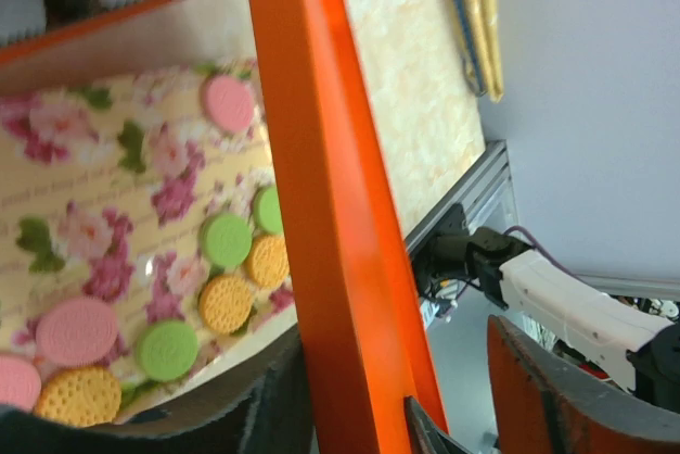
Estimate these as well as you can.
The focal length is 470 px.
[request] To grab the orange cookie near x=81, y=393, should the gripper head left or right in the camera's view? Answer in JSON.
[reply] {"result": "left"}
[request] Stitching this image onto the right end of a panorama, would the floral tray near x=88, y=171 sit nearer the stitch line than the far edge? Answer in JSON.
[reply] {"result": "yes"}
[request] If only the right half of the picture were kept, would the part of the floral tray near x=88, y=171 be cropped out? Answer in JSON.
[reply] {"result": "yes"}
